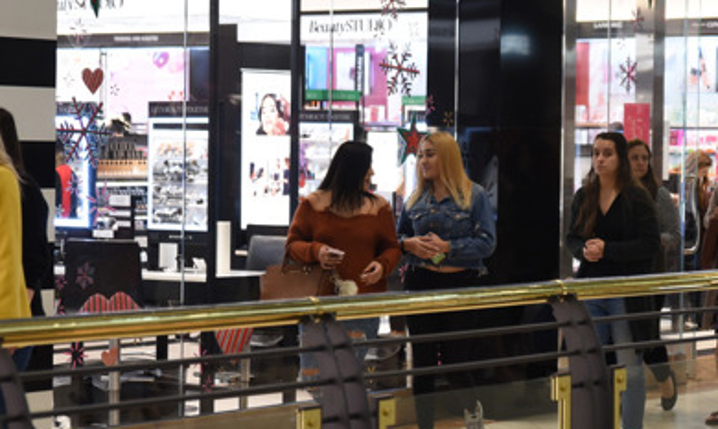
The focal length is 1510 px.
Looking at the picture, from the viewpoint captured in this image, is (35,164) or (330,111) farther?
(330,111)

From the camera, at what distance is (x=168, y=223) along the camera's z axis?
289 inches

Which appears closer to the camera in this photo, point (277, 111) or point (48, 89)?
point (48, 89)

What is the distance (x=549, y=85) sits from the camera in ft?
27.6

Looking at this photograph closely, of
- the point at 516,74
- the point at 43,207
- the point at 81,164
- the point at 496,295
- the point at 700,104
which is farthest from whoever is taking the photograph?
the point at 700,104

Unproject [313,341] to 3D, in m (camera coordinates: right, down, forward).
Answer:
(-0.11, 0.31, 3.73)

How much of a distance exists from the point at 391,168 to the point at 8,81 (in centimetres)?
260

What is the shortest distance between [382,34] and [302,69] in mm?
557

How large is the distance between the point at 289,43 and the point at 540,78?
150 centimetres

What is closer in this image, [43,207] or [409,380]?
[43,207]

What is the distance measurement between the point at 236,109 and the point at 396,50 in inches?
42.5

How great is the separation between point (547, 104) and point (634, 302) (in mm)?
1217

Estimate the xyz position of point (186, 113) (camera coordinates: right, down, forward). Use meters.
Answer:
(-0.83, -0.49, 7.39)

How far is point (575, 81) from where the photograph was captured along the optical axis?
9032mm

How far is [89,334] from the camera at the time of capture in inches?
137

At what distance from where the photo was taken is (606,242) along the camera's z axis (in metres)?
6.83

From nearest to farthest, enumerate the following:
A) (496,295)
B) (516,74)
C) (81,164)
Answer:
(496,295) → (81,164) → (516,74)

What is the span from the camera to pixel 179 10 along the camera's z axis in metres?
7.28

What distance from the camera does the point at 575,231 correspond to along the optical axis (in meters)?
7.02

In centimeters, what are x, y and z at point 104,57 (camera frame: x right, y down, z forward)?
(-117, -72, 703)

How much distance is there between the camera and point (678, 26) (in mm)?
10028

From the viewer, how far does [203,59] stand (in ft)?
24.3

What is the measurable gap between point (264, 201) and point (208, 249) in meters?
0.42
